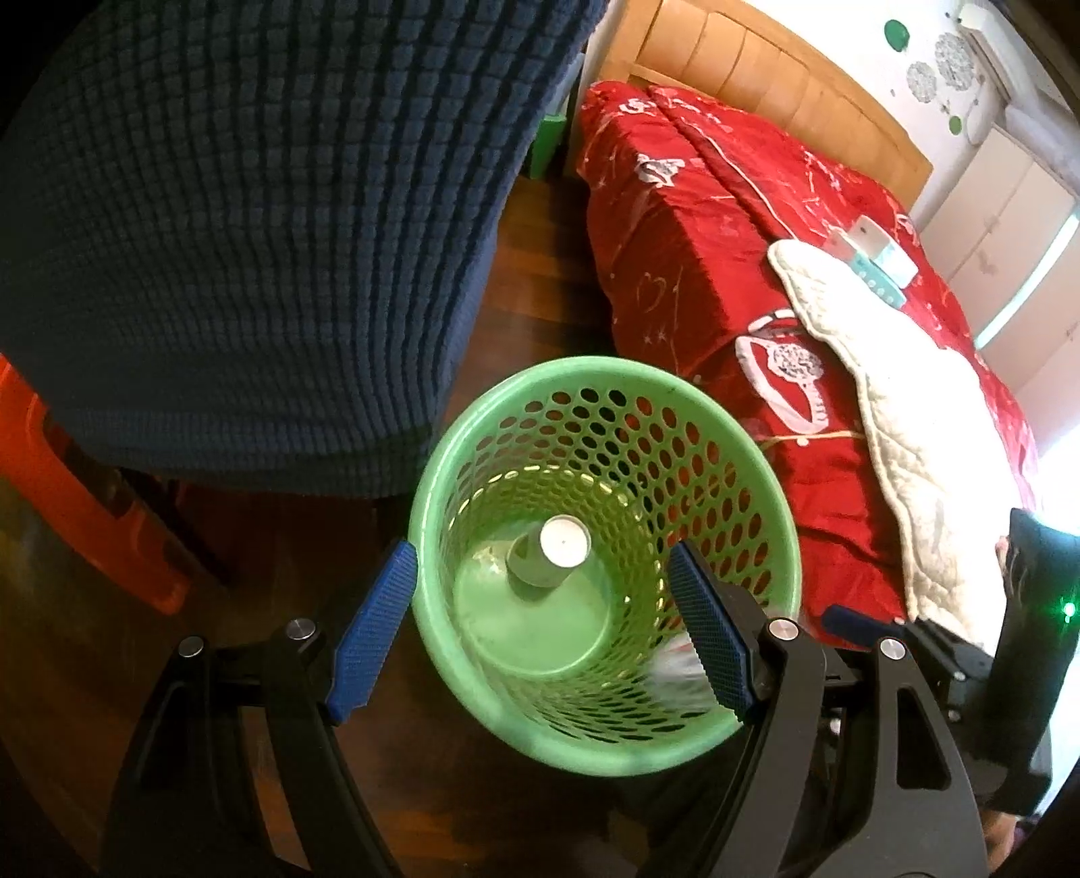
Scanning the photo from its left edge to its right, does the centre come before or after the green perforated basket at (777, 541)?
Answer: before
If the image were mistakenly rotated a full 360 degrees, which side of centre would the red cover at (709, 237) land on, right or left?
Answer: right
